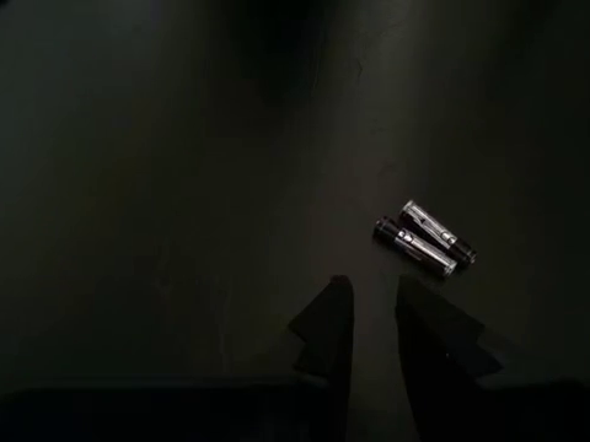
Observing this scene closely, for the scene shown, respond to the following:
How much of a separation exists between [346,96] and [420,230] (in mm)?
100

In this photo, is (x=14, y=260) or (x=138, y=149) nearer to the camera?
(x=14, y=260)

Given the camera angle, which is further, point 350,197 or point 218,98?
point 218,98

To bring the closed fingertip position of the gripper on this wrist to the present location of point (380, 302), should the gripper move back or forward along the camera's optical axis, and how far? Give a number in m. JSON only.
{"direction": "forward", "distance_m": 0.081}

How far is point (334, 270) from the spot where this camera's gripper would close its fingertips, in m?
0.089

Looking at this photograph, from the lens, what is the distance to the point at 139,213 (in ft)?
0.705

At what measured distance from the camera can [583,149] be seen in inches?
8.84

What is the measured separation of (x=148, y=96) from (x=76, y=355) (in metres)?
0.151

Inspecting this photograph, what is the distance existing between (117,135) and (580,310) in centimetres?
26.5

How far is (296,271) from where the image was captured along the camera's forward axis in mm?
197

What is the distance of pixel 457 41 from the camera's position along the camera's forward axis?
10.50 inches

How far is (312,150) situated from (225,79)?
77mm

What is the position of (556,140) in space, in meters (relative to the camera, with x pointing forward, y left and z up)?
(0.228, -0.159, 0.049)

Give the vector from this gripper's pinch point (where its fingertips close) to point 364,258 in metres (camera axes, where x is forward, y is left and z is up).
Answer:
(0.091, -0.015, 0.001)

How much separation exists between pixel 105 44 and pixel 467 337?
289 mm

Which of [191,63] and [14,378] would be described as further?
[191,63]

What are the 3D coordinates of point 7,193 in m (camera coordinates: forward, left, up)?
(0.223, 0.151, 0.015)

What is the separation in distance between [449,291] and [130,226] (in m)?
0.164

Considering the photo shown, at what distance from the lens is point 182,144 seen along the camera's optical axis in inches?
9.19

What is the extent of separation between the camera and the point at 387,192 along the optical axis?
215 millimetres

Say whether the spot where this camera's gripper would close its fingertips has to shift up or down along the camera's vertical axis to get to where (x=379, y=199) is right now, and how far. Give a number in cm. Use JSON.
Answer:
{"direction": "up", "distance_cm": 3.2}

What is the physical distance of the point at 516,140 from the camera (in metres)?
0.228

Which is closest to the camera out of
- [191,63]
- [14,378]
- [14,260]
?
[14,378]

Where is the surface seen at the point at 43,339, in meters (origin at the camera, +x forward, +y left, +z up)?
(0.188, 0.112, -0.053)

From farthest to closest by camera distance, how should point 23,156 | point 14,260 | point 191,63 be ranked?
point 191,63
point 23,156
point 14,260

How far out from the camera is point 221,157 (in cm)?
22.9

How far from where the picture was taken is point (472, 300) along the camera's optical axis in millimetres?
187
